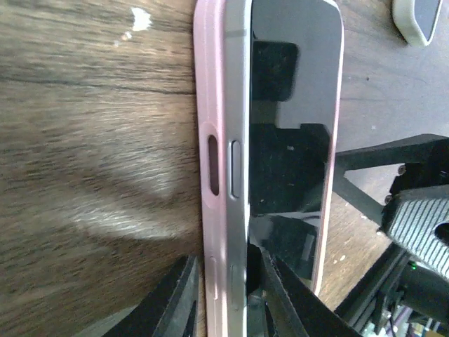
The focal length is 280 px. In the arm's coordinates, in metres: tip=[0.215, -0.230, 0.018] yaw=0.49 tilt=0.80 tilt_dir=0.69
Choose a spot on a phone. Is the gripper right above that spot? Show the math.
Phone: at (222, 22)
Spot straight below the gripper: (229, 271)
Gap right in the picture ≈ -0.003 m
Gap up in the picture ≈ 0.077 m
Picture right, in the arm's axes = (cos(yaw), sin(yaw)) = (cos(0.49), sin(0.49)) = (0.882, 0.471)
Picture up, in the arm's axes = (-sin(yaw), cos(yaw)) = (-0.471, 0.882)
Move = gap right · picture right + gap up · picture up = -0.003 · (0.882, 0.471) + 0.077 · (-0.471, 0.882) = (-0.039, 0.067) m
Goal = tip + move = (0.215, -0.230) + (-0.039, 0.067) = (0.176, -0.163) m
Length of the move = √((-0.039)² + 0.067²) = 0.078 m
Lined up (within 0.02 m)? 0.078 ≥ 0.02, so no
